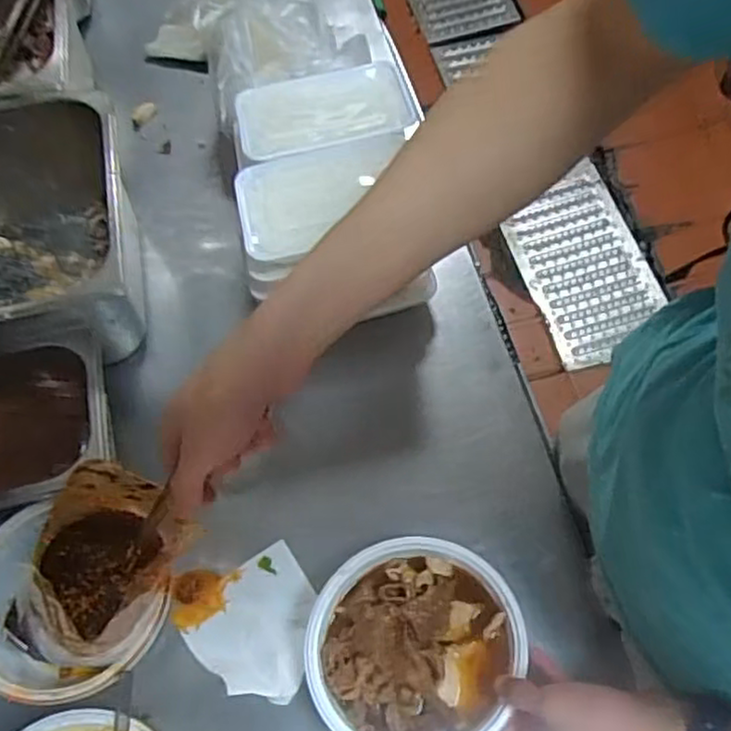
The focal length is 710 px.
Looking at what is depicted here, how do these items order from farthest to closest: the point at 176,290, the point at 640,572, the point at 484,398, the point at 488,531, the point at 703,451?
1. the point at 176,290
2. the point at 484,398
3. the point at 488,531
4. the point at 640,572
5. the point at 703,451

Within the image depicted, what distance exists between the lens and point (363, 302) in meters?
0.427

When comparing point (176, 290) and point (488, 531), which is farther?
point (176, 290)

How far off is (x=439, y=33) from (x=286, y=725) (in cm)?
209.3

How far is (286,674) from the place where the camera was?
1.845 ft

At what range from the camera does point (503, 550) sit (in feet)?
2.032

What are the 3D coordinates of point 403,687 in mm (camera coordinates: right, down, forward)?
(30, 250, 526)

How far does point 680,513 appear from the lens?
15.61 inches

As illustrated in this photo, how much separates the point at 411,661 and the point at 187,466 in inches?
9.47

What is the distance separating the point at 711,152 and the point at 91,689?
1669mm

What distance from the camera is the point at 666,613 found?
1.397ft

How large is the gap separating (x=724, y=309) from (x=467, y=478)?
0.337 metres

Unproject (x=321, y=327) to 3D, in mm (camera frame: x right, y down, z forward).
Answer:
(-25, -22, 423)

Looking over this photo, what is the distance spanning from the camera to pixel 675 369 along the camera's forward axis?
17.31 inches

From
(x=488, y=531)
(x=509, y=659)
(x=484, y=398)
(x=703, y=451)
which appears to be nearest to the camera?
(x=703, y=451)

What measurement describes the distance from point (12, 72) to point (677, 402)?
0.872 meters

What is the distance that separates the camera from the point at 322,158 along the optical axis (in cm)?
68.8

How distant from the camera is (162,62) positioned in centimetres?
99.5

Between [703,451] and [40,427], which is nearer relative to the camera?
[703,451]

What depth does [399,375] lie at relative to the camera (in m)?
0.717

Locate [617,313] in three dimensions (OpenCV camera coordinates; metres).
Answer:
(0.602, -0.121, 1.675)

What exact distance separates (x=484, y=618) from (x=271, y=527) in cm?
21.1

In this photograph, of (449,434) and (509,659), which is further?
(449,434)
